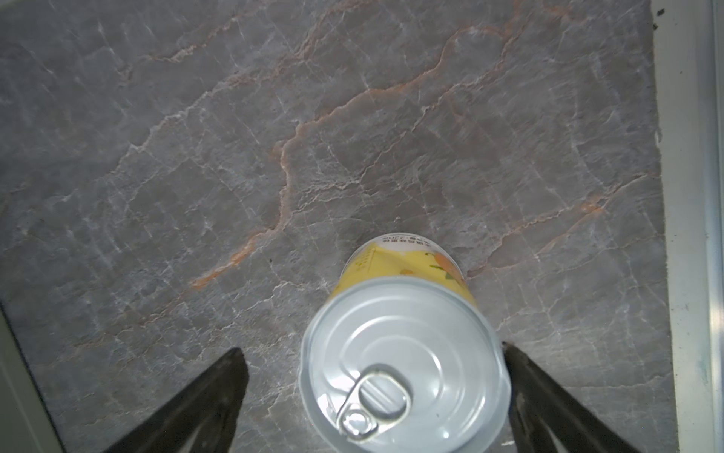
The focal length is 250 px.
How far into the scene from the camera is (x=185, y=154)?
0.497 ft

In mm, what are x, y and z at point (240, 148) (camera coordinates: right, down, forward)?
(-76, -37, 147)

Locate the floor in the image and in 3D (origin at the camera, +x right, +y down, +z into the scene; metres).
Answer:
(274, 157), at (-0.055, -0.032, 0.146)

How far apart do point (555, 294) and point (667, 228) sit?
0.062m

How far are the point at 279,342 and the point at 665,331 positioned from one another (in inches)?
8.68

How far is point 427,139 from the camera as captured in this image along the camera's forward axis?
0.443 ft

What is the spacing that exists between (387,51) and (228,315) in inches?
6.91

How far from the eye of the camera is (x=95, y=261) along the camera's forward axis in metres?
0.171

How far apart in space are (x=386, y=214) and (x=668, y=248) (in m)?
0.147

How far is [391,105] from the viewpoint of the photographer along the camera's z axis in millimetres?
134

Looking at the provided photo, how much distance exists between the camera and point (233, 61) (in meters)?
0.140

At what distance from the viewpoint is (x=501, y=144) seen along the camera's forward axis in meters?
0.132

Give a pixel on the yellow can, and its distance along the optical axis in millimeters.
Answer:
(404, 364), 84 millimeters

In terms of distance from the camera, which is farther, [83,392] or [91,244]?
[83,392]

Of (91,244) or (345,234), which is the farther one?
(91,244)

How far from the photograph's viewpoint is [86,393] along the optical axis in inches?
7.53

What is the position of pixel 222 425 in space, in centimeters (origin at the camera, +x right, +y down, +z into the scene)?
(-5.0, 6.4, 8.5)

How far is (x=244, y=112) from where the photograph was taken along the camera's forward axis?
144 mm

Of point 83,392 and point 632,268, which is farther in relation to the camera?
point 83,392
